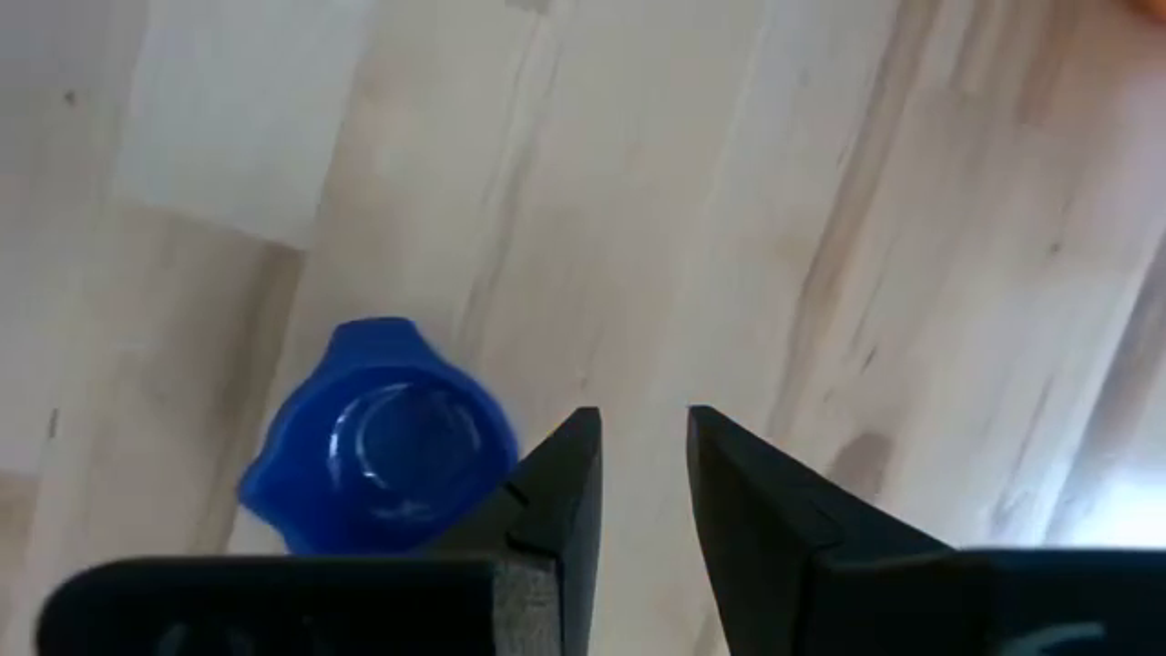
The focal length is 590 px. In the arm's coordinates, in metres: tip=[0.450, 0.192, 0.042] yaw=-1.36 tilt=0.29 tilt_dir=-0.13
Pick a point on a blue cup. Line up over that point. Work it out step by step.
Blue cup: at (390, 449)
Spot straight below the gripper: (619, 388)
Gap right in the image ≈ -0.056 m
Gap up in the image ≈ -0.012 m
Image right, in the arm's axes = (cos(yaw), sin(yaw)) = (cos(-1.36), sin(-1.36)) = (0.209, -0.978)
Image up, in the arm's axes = (-sin(yaw), cos(yaw)) = (0.978, 0.209)
Move = gap right · image right + gap up · image up = -0.056 · (0.209, -0.978) + (-0.012) · (0.978, 0.209) = (-0.023, 0.052) m
New position = tip + move = (0.450, 0.192) + (-0.023, 0.052) = (0.427, 0.244) m
Length of the move = √((-0.023)² + 0.052²) = 0.057 m
Lined up before moving (within 0.02 m)? 0.057 ≥ 0.02, so no
